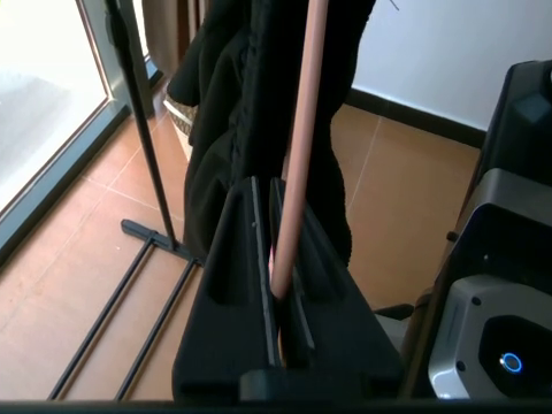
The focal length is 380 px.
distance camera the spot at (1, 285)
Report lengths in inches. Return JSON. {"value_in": 42.5}
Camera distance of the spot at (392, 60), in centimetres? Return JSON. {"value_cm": 145.5}
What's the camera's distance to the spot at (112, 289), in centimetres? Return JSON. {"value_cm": 111.7}
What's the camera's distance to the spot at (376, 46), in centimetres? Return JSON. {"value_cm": 142.7}
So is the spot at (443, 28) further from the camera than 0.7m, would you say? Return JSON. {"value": true}
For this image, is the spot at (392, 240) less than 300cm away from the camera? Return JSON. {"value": true}
